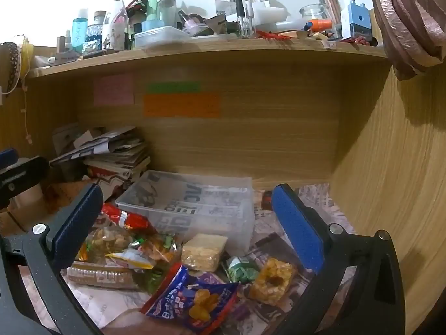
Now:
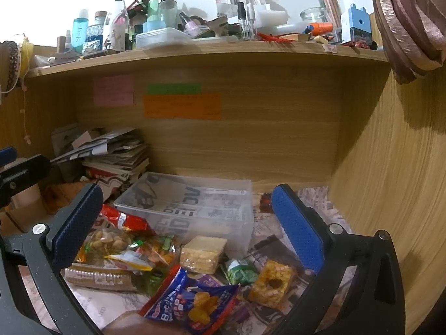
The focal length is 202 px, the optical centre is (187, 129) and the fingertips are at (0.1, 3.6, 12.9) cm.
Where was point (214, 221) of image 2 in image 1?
[215, 218]
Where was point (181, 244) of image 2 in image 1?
[182, 242]
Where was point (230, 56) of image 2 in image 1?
[228, 54]
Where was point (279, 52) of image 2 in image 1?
[278, 50]
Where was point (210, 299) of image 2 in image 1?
[210, 296]
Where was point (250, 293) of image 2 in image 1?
[251, 291]
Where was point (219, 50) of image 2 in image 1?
[217, 48]
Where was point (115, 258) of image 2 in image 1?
[117, 257]
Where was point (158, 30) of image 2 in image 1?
[157, 29]
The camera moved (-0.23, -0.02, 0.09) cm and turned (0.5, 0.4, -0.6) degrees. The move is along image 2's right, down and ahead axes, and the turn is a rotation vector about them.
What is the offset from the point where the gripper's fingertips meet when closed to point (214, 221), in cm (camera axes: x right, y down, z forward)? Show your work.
Match in image 1: (215, 218)
Lens distortion: small
Corrected for the turn = (215, 218) rotated by (-0.5, -0.4, 0.6) degrees = (213, 220)
Shift in x = 213 - 214 = -1 px, too small to triangulate
Depth ~ 29.8 cm
Right of the camera ~ 4.4 cm
Down from the camera ~ 14.6 cm
From the fingertips = (right, down, depth) - fingertips = (4.4, 14.6, 29.8) - (0.1, 3.6, 12.9) = (4.3, 11.0, 16.9) cm
Would closing now pinch that exact spot? no
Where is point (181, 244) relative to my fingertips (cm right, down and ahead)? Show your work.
Match in image 1: (182, 242)
Lens distortion: too large to triangulate
Depth ~ 29.5 cm
Right of the camera ~ -1.0 cm
Down from the camera ~ 18.9 cm
From the fingertips = (right, down, depth) - fingertips = (-1.0, 18.9, 29.5) - (0.1, 3.6, 12.9) = (-1.1, 15.3, 16.6) cm
Would closing now pinch that exact spot? no
